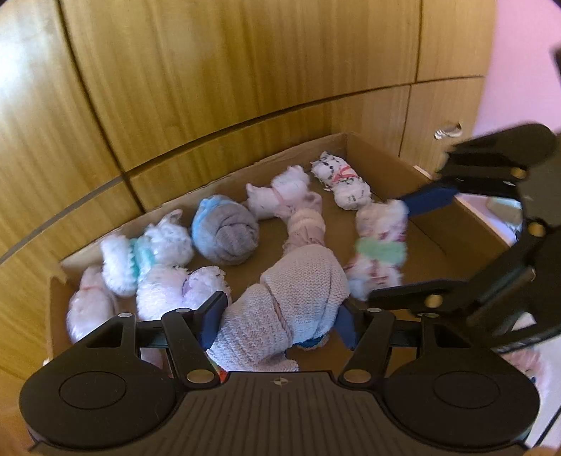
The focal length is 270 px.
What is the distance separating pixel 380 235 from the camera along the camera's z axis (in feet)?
0.500

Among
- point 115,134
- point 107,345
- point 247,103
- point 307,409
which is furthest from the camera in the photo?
point 247,103

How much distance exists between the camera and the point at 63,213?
0.155 m

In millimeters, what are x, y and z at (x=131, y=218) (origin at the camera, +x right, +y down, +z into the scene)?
(-124, -9, 197)

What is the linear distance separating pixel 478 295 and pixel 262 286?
0.345 feet

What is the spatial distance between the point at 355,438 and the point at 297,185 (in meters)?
0.193

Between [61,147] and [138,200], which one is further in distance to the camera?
[138,200]

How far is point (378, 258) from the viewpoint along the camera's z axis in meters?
0.149

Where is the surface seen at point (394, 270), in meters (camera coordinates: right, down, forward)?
(0.070, 0.026, 0.151)

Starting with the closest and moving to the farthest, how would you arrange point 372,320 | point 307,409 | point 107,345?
point 307,409 → point 107,345 → point 372,320

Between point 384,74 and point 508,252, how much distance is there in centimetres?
23.5

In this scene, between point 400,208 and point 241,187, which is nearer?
point 400,208

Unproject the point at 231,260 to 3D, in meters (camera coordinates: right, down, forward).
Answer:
(-0.034, 0.023, 0.185)

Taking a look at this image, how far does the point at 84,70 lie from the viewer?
0.356 ft

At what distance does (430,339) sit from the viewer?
7.2cm

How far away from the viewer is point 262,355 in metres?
0.122

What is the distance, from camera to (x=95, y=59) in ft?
0.355

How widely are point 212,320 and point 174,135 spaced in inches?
5.31

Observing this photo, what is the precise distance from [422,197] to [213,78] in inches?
6.45

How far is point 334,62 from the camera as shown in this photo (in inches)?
7.92

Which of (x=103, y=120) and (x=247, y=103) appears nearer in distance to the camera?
(x=103, y=120)

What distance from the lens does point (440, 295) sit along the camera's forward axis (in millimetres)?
104

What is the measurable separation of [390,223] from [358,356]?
10.3 cm
